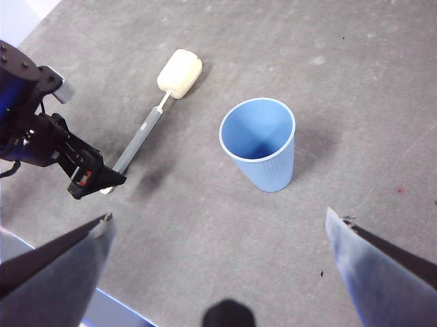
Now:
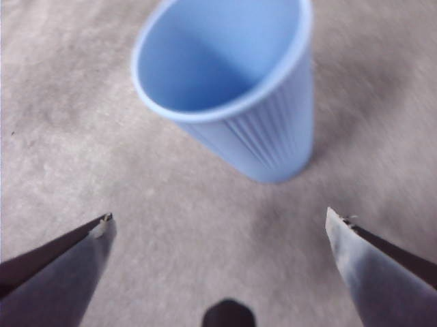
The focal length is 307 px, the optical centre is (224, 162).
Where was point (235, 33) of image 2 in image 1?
[258, 119]
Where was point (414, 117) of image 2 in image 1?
[341, 159]
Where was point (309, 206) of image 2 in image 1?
[292, 202]
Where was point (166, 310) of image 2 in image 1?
[219, 258]
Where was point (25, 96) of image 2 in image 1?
[100, 139]
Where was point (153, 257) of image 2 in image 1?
[208, 233]
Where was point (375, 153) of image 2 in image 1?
[323, 176]
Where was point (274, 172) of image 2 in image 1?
[275, 185]
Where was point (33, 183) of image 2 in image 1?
[118, 195]
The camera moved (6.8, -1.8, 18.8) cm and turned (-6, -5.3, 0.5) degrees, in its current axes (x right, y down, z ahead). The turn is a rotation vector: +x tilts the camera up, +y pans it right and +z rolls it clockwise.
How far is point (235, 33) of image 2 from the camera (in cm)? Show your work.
Match in image 1: (258, 119)
Lens distortion: small
Without the rotation = (258, 119) rotated by (6, 5.3, -0.5) degrees = (288, 84)
Parallax in x = 288 − 235 = 53 px
Pixels from centre = 288 − 224 = 64 px
Depth = (focal length × move right − pixels from centre × move ahead) / parallax = (307 × 6.8 − 64 × 18.8) / 53 = (2087.6 − 1203.2) / 53 = 884.4 / 53 = 16.7 cm
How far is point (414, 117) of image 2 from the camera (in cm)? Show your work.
Match in image 1: (341, 159)
Lens distortion: small
Without the rotation = (341, 159) rotated by (6, 5.3, -0.5) degrees = (376, 125)
Parallax in x = 376 − 414 = -38 px
Pixels from centre = 376 − 224 = 152 px
Depth = (focal length × move right − pixels from centre × move ahead) / parallax = (307 × 6.8 − 152 × 18.8) / (-38) = (2087.6 − 2857.6) / (-38) = -770 / (-38) = 20.3 cm
